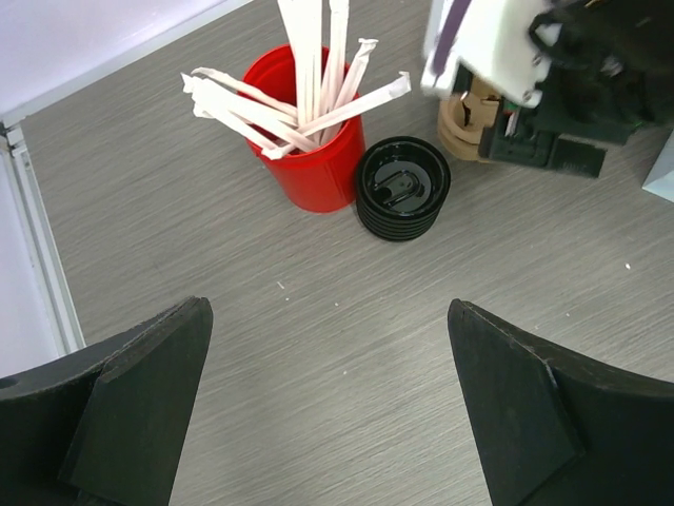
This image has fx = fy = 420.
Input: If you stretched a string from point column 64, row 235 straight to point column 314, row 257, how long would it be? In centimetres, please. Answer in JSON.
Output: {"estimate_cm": 32.3}
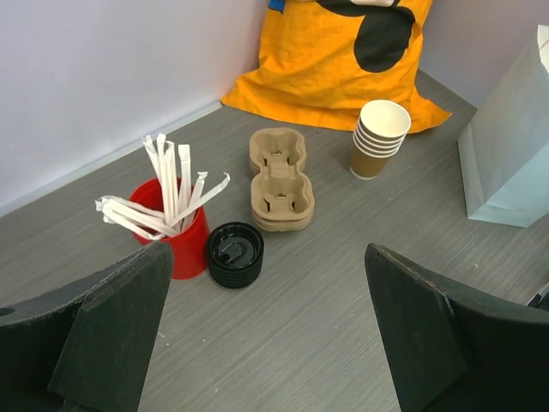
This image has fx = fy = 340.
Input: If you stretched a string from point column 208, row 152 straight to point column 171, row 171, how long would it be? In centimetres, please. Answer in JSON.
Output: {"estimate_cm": 24.3}
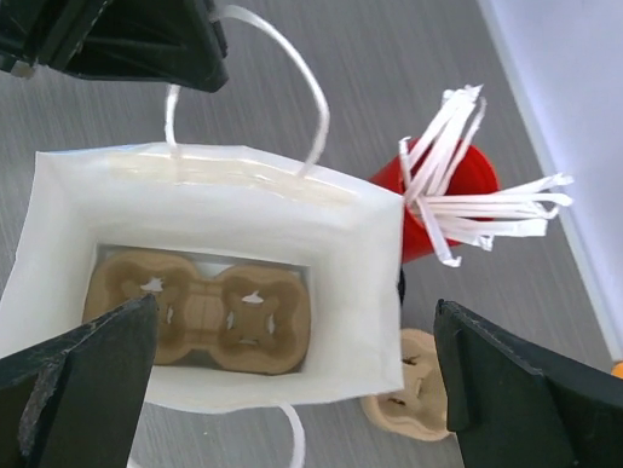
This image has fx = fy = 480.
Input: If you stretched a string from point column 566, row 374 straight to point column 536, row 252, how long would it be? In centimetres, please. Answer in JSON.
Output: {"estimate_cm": 60.8}
